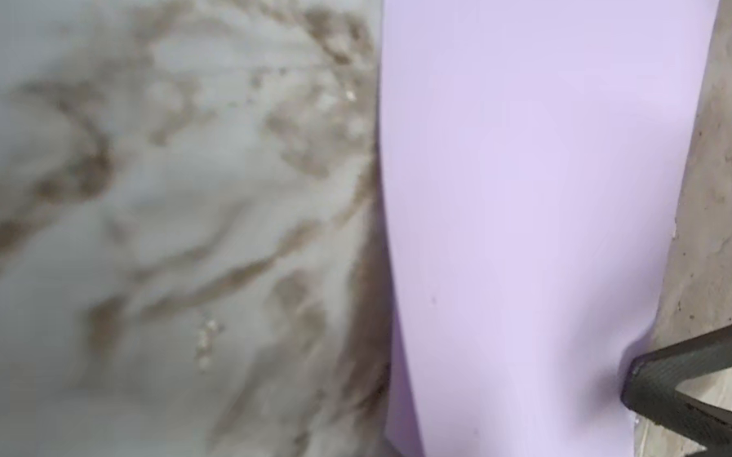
Of point (539, 202) and point (256, 180), which has the smaller depth?
Answer: Point (256, 180)
What depth would a depth sensor at the camera report for point (224, 156)?
Answer: 3.2 in
What is the distance between the camera and point (352, 104)?
Answer: 3.6 in
the depth at point (679, 131)?
Answer: 6.3 in
